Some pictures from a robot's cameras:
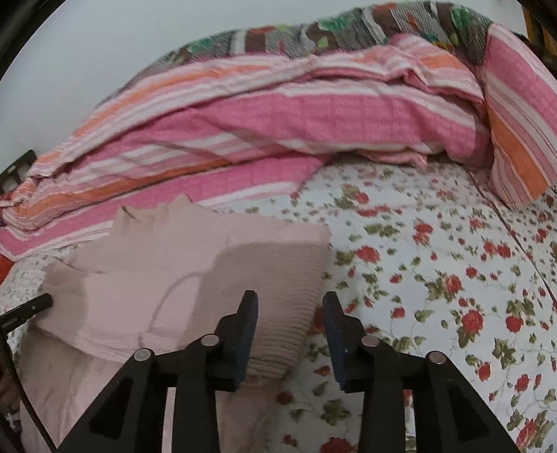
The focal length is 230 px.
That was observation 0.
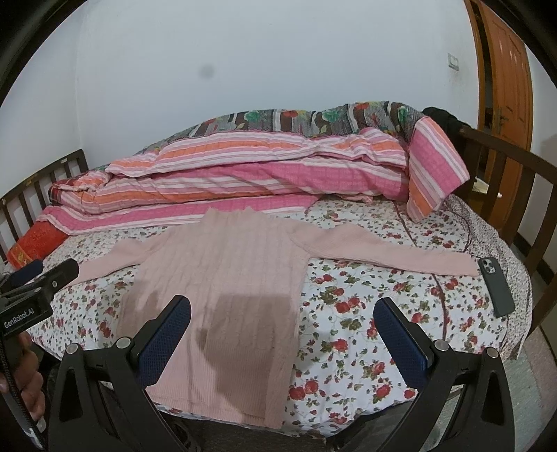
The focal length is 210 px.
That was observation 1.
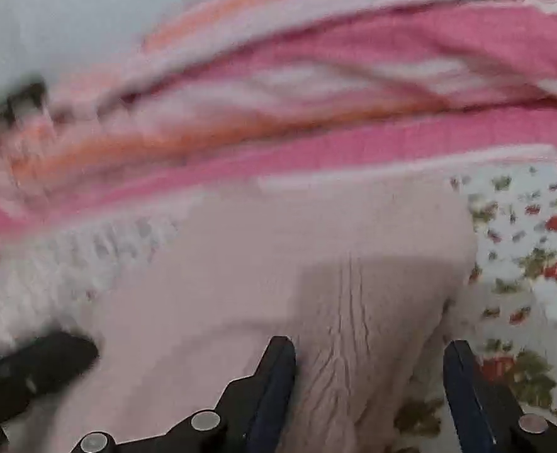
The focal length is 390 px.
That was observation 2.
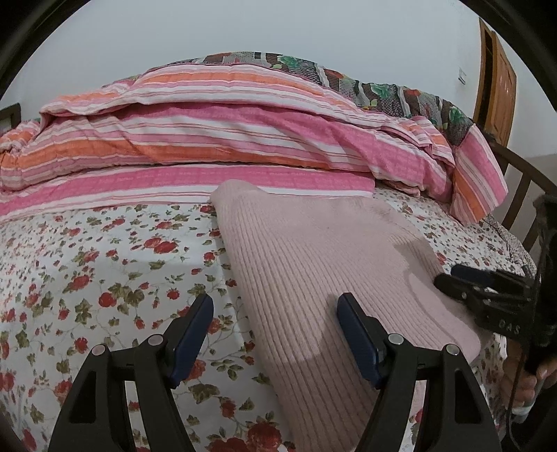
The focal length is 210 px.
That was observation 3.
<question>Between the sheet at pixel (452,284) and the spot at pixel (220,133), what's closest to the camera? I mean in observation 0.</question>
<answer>the sheet at pixel (452,284)</answer>
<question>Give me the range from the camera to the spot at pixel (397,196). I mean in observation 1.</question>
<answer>~61.5 centimetres</answer>
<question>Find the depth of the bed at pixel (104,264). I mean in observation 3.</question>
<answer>~16.4 centimetres</answer>
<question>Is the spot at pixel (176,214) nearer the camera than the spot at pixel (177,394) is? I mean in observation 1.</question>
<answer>no</answer>
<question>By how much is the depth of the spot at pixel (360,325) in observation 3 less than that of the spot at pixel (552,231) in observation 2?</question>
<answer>10.2 centimetres</answer>
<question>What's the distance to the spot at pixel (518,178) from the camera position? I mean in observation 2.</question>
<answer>~24.7 centimetres</answer>
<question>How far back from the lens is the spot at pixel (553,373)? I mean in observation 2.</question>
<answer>~11.9 centimetres</answer>
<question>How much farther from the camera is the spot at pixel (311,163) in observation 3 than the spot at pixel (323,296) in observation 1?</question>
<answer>6.1 centimetres</answer>
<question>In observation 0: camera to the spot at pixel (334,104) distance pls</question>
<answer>~26.5 centimetres</answer>
